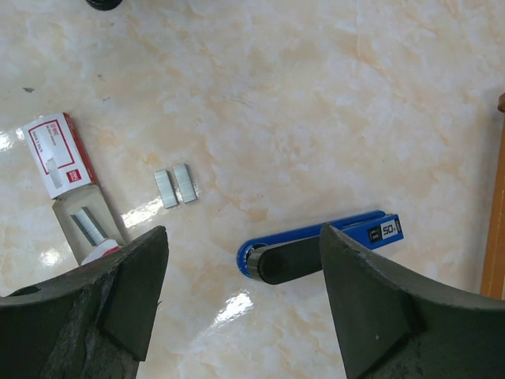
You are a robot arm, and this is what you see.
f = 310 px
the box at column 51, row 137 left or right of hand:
left
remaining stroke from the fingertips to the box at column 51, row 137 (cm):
12.7
